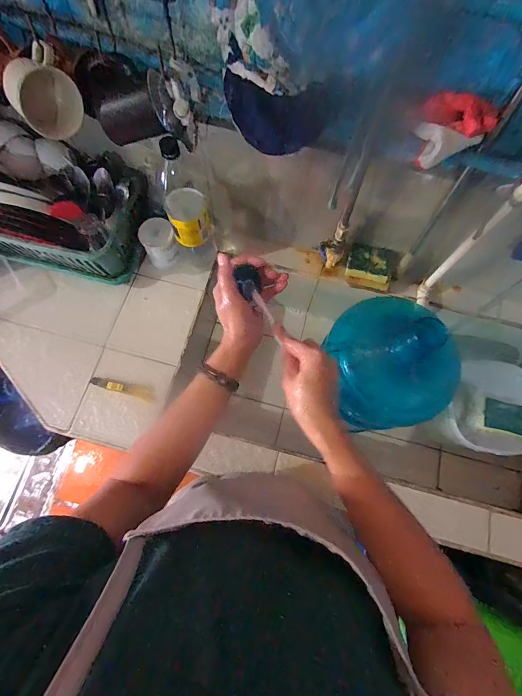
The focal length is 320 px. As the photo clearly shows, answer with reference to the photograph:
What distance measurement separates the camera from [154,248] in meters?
0.737

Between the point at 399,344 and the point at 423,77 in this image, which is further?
the point at 399,344

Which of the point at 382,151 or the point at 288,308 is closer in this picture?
the point at 382,151

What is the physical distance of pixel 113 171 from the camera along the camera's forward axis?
646mm

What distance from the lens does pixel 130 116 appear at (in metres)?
0.516

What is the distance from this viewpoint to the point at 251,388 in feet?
2.902

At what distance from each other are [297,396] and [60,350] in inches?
25.16

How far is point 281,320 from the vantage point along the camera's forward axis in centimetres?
98.5

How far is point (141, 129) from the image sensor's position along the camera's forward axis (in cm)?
53.8

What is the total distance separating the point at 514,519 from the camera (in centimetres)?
64.0

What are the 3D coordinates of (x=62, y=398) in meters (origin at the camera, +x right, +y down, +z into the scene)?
(-0.437, 0.110, 0.702)

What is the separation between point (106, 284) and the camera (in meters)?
0.760

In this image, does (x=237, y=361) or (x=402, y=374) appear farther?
(x=402, y=374)

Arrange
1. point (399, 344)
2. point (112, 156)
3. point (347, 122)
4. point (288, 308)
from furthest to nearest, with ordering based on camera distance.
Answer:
point (288, 308) > point (112, 156) > point (399, 344) > point (347, 122)

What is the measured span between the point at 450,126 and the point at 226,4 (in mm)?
333

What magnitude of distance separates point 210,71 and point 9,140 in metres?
0.437

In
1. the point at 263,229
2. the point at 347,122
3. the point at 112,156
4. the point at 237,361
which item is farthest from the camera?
the point at 263,229

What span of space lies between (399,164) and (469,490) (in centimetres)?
90.5

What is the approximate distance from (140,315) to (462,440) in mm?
813

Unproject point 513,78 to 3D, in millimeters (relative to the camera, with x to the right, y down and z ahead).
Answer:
(315, -337, 400)

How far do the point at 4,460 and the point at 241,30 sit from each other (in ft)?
5.813

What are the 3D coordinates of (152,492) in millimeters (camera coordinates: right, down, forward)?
(-128, 171, 377)

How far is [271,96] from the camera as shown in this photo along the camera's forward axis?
449mm
